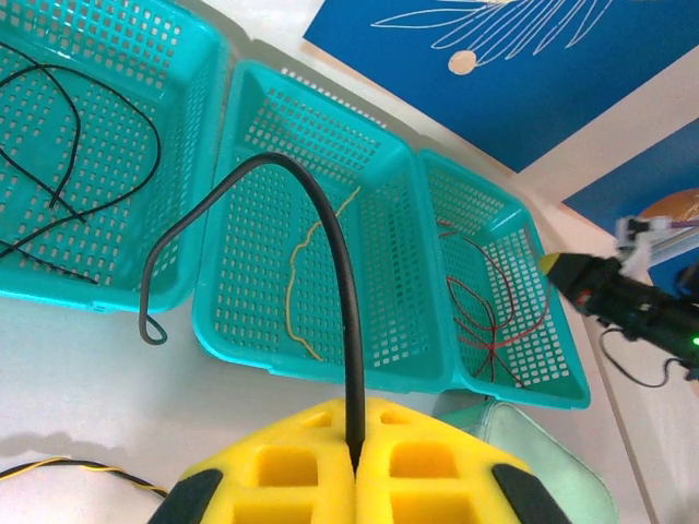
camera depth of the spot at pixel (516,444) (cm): 46.2
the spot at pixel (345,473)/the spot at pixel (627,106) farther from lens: spot at pixel (627,106)
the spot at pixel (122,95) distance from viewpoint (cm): 47.9
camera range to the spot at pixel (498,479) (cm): 6.1
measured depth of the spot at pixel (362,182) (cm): 62.1
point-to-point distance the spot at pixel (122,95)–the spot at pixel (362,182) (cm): 31.6
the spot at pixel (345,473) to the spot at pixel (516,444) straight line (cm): 46.8
